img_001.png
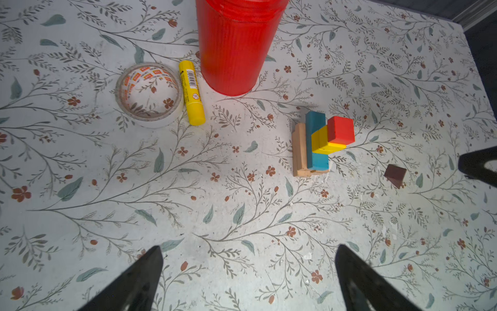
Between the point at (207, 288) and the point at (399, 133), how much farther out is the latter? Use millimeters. The point at (399, 133) is farther by 144 mm.
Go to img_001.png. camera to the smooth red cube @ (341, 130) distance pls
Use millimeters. 227 mm or so.
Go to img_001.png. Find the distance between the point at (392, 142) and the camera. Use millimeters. The point at (392, 142) sits about 372 mm away.
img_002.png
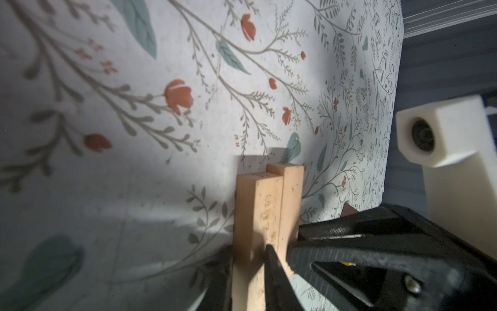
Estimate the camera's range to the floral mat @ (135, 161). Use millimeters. That's 61 mm.
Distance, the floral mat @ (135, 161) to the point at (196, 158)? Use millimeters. Looks like 23 mm.
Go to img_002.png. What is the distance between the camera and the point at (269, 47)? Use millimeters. Approximately 104 mm.
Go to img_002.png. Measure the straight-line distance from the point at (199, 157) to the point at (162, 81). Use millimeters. roughly 31 mm
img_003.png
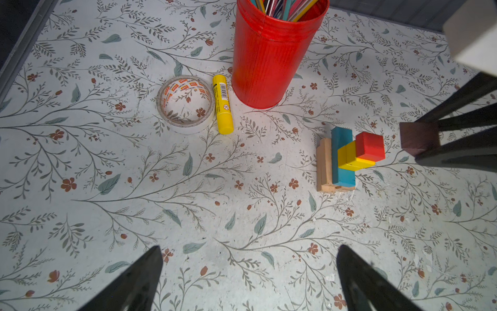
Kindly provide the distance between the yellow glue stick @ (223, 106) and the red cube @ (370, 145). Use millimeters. About 219 mm.
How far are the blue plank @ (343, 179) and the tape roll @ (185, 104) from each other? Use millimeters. Roughly 284 mm.
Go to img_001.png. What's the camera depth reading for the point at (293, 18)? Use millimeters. Roughly 391 mm.
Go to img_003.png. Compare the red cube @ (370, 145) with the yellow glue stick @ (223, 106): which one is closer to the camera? The red cube is the nearer one.
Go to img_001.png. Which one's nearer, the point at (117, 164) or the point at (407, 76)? Closer: the point at (117, 164)
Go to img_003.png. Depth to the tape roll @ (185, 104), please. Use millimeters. Its depth is about 311 mm.
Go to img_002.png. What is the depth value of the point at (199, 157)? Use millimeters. About 79 mm from the camera.
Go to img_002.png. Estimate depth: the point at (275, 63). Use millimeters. I'd say 110 mm.
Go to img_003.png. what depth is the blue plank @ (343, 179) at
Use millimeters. Approximately 267 mm.
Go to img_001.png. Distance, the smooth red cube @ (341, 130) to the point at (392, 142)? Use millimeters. It comes to 236 mm.
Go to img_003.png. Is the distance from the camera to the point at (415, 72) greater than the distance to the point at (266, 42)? Yes.
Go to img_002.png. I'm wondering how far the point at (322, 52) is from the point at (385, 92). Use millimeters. Best guess: 345 mm.
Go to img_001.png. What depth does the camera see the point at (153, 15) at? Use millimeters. Maybe 315 mm.
